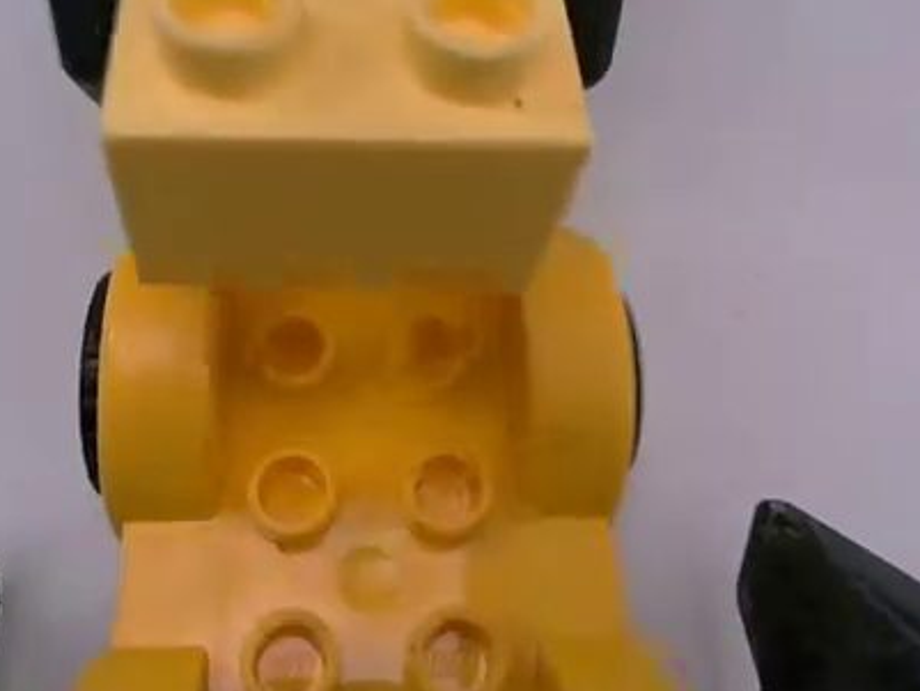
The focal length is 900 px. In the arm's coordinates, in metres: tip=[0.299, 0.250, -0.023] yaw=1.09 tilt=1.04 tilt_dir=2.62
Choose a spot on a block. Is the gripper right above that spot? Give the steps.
Block: pixel (347, 97)
Where the gripper would land: (365, 558)
Error right in the picture ≈ -0.004 m
Error up in the picture ≈ 0.017 m
Picture right, in the arm's axes = (cos(yaw), sin(yaw)) = (cos(1.09), sin(1.09)) = (0.462, 0.887)
Picture up, in the arm's axes = (-sin(yaw), cos(yaw)) = (-0.887, 0.462)
Move = error right · picture right + error up · picture up = -0.004 · (0.462, 0.887) + 0.017 · (-0.887, 0.462) = (-0.017, 0.004) m
Target = tip + move = (0.299, 0.250) + (-0.017, 0.004) = (0.282, 0.254) m
Distance to move = √((-0.017)² + 0.004²) = 0.017 m
Lined up (within 0.02 m)? 0.017 < 0.02, so yes
